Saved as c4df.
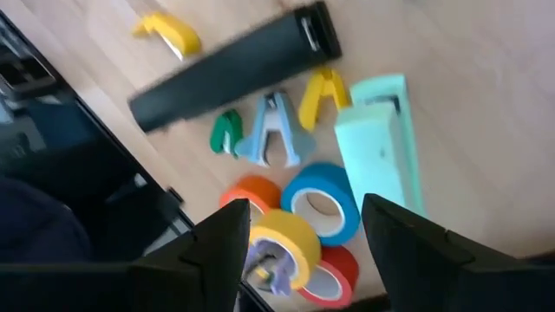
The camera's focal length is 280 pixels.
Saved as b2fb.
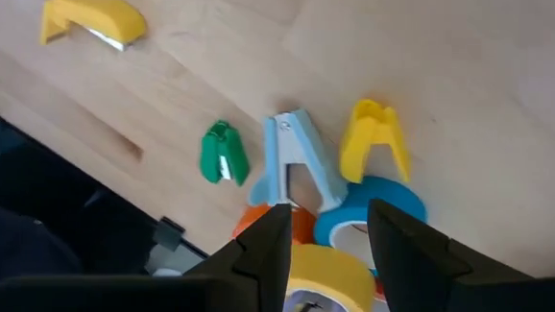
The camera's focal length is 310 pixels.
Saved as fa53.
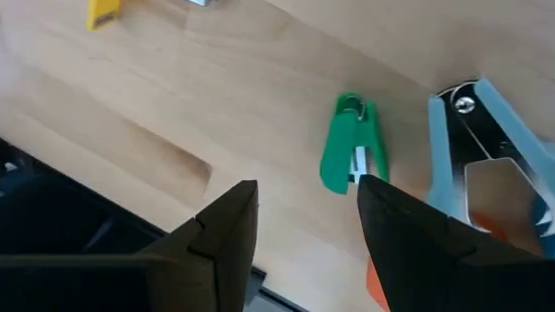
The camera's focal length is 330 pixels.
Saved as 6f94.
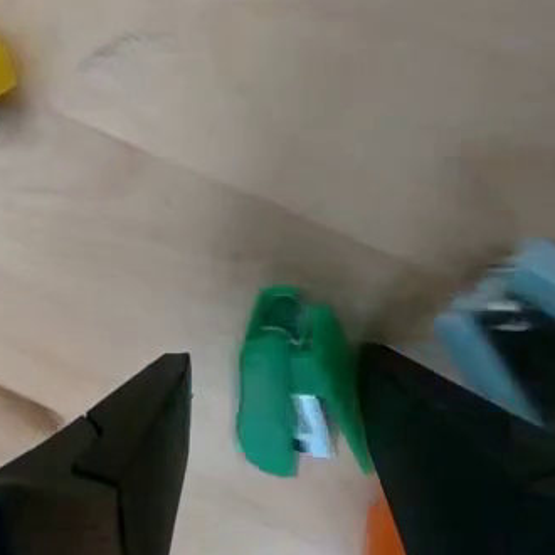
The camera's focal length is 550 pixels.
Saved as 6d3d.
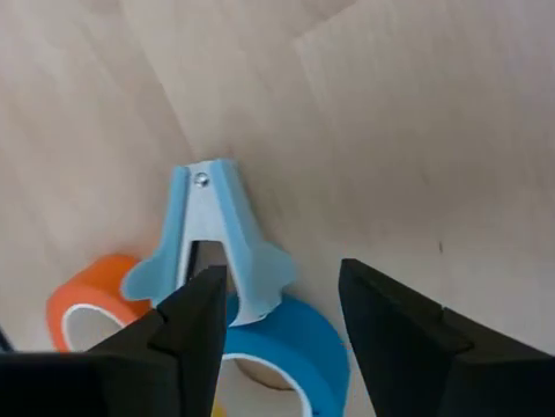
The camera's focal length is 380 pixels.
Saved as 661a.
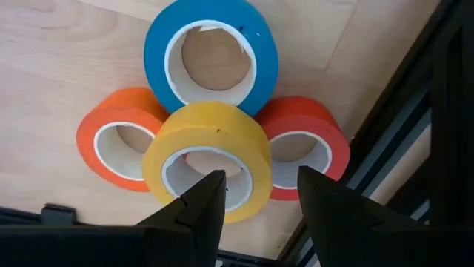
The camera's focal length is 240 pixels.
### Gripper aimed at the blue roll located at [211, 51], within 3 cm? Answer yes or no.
No.

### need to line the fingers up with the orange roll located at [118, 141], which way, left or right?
Left.

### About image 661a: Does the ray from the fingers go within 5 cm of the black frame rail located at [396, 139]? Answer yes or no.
No.

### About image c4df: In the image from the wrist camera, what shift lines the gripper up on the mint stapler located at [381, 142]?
3.8 cm to the right, 1.6 cm up.

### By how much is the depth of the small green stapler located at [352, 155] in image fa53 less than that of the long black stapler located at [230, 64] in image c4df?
3.9 cm.

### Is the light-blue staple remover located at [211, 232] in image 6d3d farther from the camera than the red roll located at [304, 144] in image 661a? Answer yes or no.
No.

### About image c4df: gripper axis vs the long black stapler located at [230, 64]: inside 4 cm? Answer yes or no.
No.

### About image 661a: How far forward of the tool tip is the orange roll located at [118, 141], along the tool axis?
About 5.0 cm.

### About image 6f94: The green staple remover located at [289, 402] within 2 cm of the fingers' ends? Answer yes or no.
Yes.

